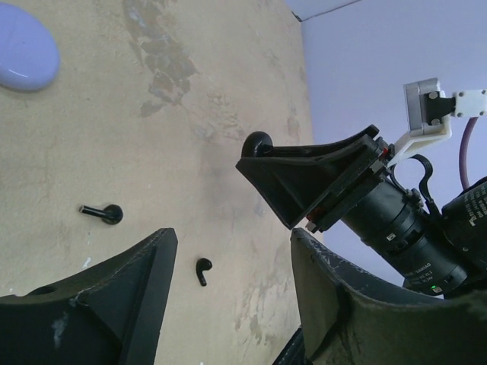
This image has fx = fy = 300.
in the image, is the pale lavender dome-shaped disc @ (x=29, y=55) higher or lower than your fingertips higher
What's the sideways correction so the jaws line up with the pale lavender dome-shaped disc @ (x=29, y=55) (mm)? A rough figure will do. left by 125 millimeters
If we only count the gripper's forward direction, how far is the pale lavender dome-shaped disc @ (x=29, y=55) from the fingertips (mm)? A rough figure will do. 99 millimeters
